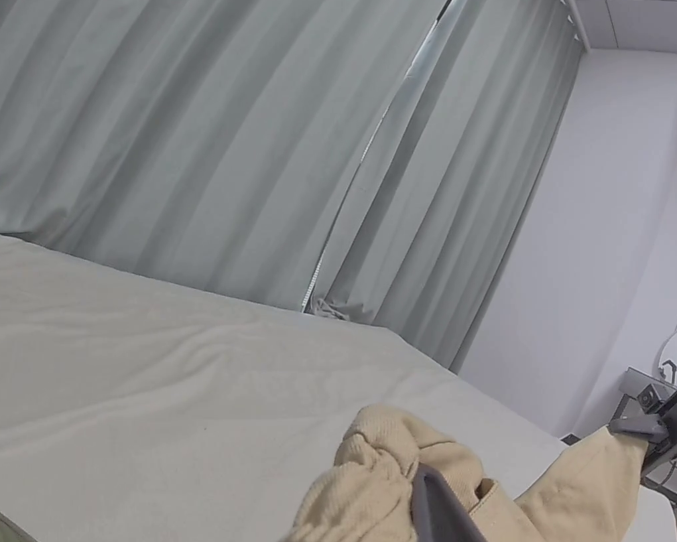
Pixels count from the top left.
Please report the distance between the lens and pixel (x=109, y=304). (Unit: inches)
28.2
nearer the camera? pixel (x=668, y=280) or pixel (x=124, y=48)
pixel (x=124, y=48)
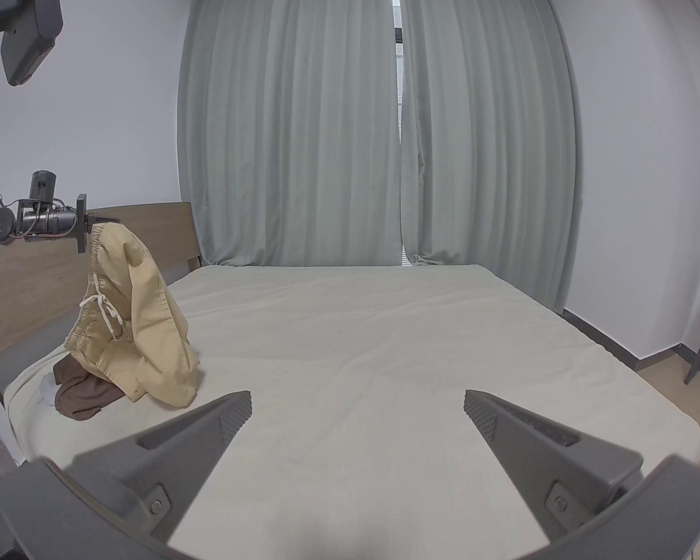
Please report the distance between the lens and pixel (x=496, y=356). (Unit: inches)
20.6
nearer the camera? pixel (x=521, y=353) or pixel (x=353, y=117)
pixel (x=521, y=353)
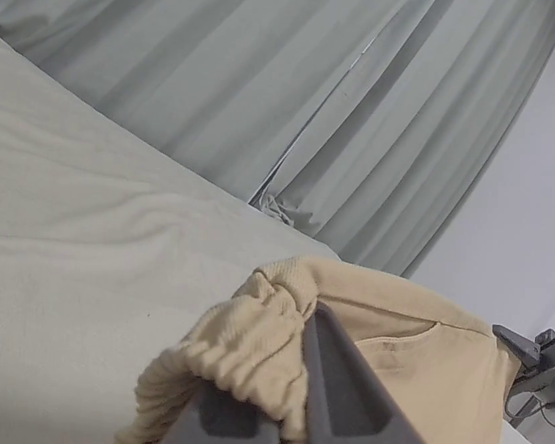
Please report the distance between the lens and pixel (x=154, y=92). (Unit: inches)
37.1
nearer the camera? pixel (x=190, y=165) or pixel (x=530, y=224)
pixel (x=190, y=165)
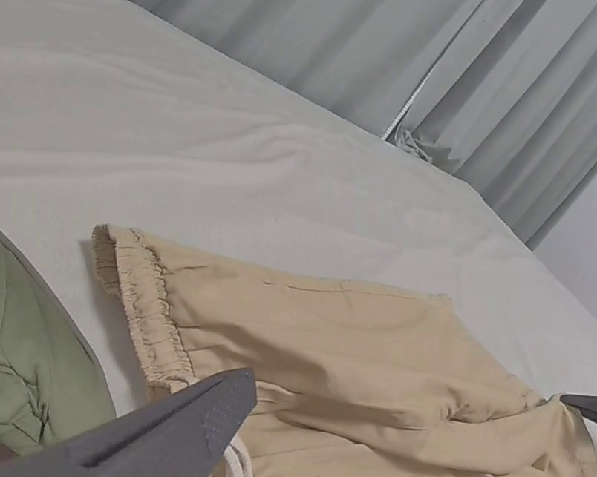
Please report the distance between the lens and pixel (x=451, y=200). (Unit: inches)
46.2
nearer the camera? pixel (x=523, y=122) or pixel (x=394, y=90)
pixel (x=394, y=90)
